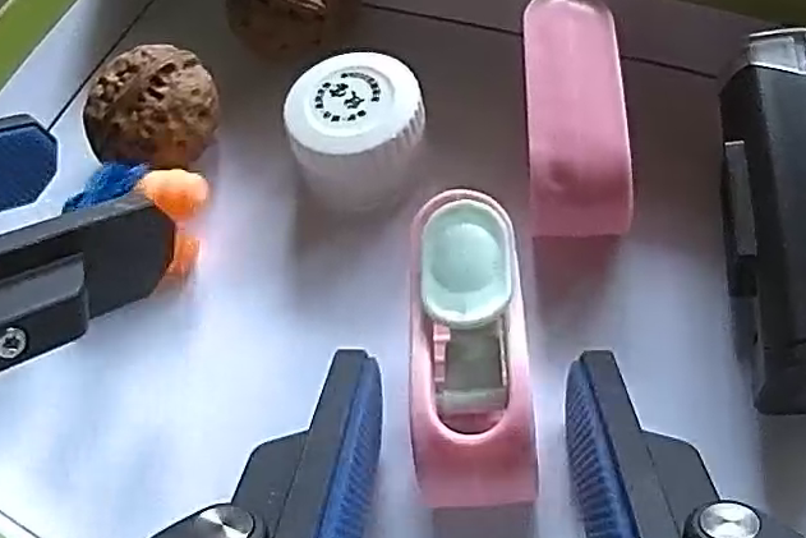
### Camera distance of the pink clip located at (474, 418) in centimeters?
10.9 cm.

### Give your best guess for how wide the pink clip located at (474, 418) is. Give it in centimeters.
1.7 cm.

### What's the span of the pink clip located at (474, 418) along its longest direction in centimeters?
5.0 cm.

